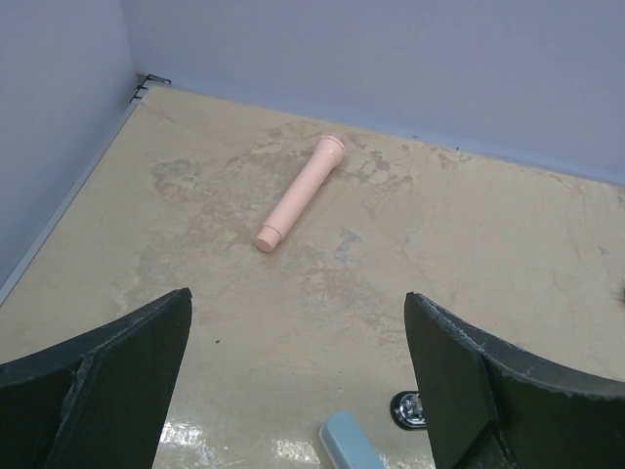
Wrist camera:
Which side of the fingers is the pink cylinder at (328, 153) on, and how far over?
Best guess: 2.5 cm right.
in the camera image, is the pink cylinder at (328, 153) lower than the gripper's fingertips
No.
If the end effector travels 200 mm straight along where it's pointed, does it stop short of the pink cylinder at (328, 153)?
yes
